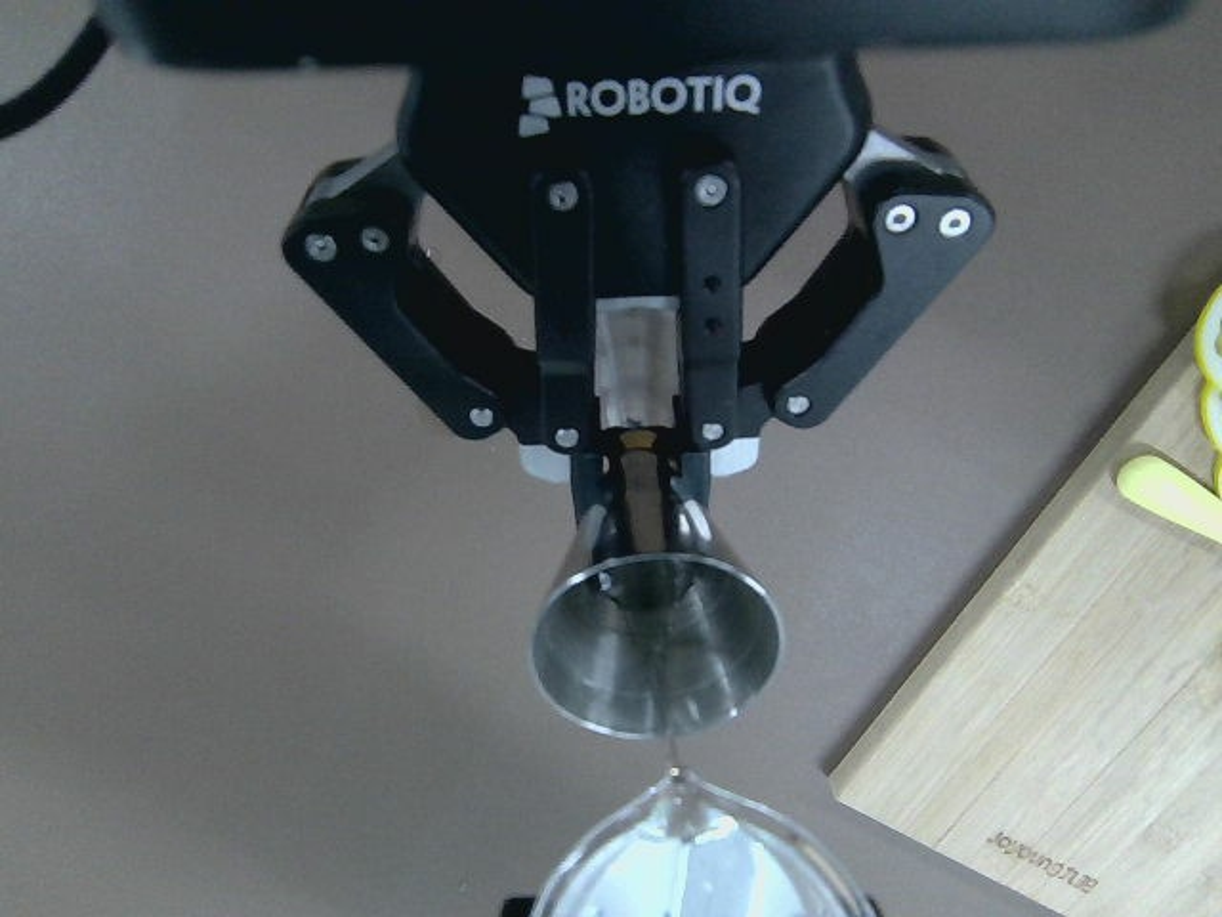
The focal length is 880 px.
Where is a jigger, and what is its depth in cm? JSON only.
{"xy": [655, 635], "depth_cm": 18.6}
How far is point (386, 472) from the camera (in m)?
0.419
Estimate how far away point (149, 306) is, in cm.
39.4
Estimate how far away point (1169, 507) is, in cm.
39.1
